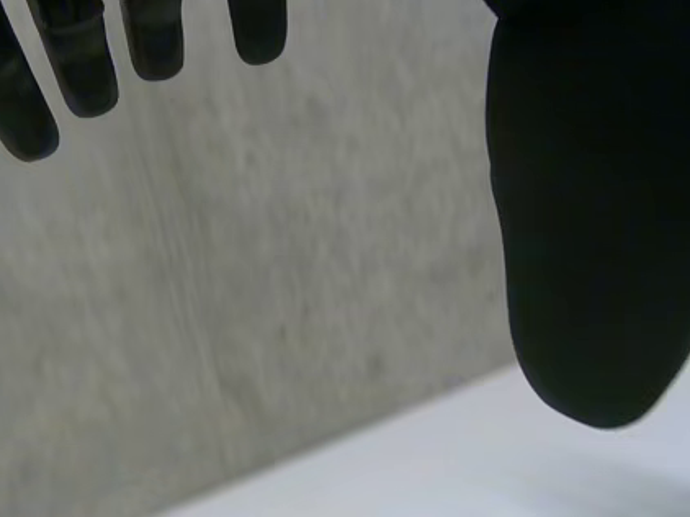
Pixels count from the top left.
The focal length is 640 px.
the spot at pixel (76, 481) depth: 624 millimetres
direct distance the spot at pixel (190, 84)–the spot at pixel (229, 139): 72 millimetres
the spot at pixel (141, 488) depth estimate: 658 millimetres
depth reading for the spot at pixel (514, 457): 647 millimetres
the spot at pixel (232, 116) to the spot at pixel (141, 488) straight line: 417 millimetres
the spot at pixel (144, 180) to the spot at pixel (76, 481) dist: 321 millimetres
